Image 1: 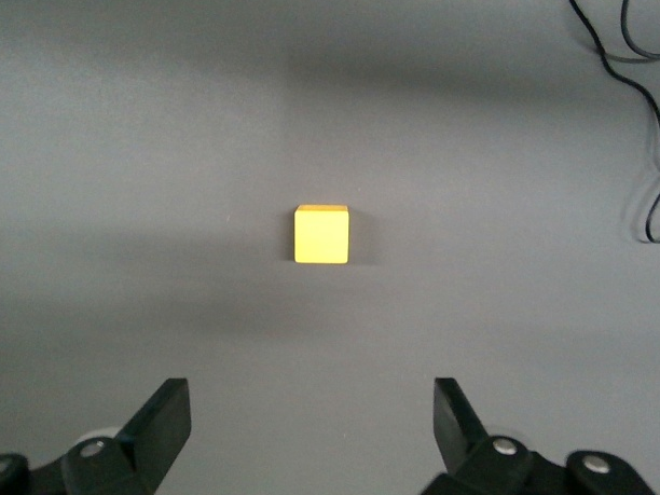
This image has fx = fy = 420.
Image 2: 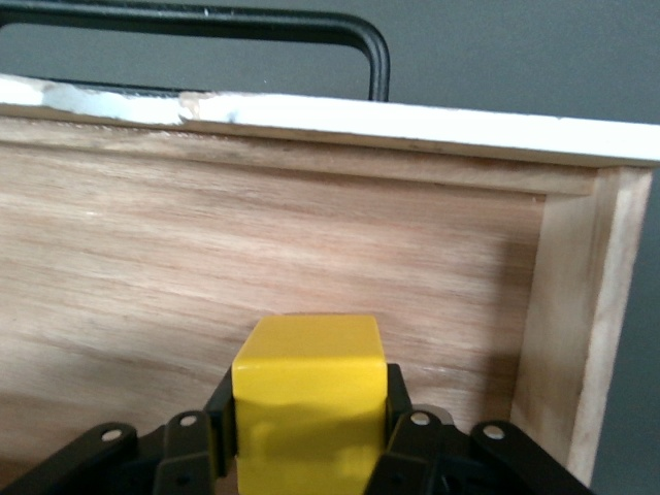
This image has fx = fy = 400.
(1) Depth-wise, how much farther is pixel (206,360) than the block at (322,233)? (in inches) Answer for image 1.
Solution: 3.3
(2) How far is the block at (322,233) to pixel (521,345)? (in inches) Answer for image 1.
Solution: 10.5
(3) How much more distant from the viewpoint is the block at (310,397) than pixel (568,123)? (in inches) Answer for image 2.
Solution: 0.9
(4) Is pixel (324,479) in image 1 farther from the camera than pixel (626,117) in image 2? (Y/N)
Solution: Y
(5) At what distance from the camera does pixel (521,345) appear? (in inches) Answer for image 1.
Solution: 18.4
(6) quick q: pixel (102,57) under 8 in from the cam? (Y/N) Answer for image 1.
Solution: N
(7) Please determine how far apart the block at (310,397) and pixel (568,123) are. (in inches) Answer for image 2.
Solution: 4.1
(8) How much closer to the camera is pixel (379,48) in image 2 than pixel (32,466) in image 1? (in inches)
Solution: 14.5
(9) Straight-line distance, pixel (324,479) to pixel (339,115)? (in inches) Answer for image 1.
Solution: 16.7
